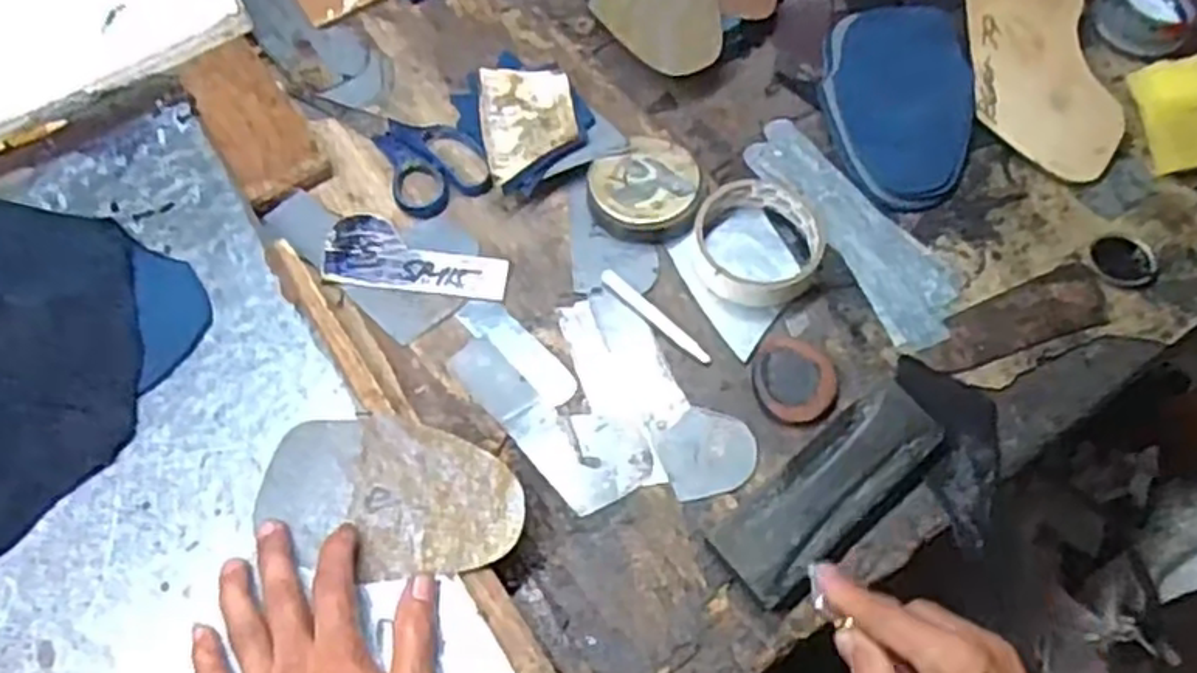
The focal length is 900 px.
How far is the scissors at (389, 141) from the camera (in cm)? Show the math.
Edge pixels: (293, 97), (479, 145)
True size parallel to the image plane ≈ 13.9 cm
Apparent size = √((479 - 293)² + (145 - 97)²) = 192 px
Depth = focal length × true size / apparent size = 900 × 13.9 / 192 = 65.2 cm
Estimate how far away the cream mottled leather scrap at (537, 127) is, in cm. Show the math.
Edge pixels: (502, 68), (502, 189)
True size parallel to the image plane ≈ 8.5 cm
Apparent size = 189 - 68 = 121 px
Depth = focal length × true size / apparent size = 900 × 8.5 / 121 = 63.2 cm
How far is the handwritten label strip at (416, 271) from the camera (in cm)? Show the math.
Edge pixels: (324, 262), (507, 283)
True size parallel to the image plane ≈ 12.2 cm
Apparent size = √((507 - 324)² + (283 - 262)²) = 184 px
Depth = focal length × true size / apparent size = 900 × 12.2 / 184 = 59.7 cm
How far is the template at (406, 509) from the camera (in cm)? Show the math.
Edge pixels: (266, 470), (521, 534)
True size parallel to the image plane ≈ 14.6 cm
Apparent size = √((521 - 266)² + (534 - 470)²) = 263 px
Depth = focal length × true size / apparent size = 900 × 14.6 / 263 = 50.0 cm
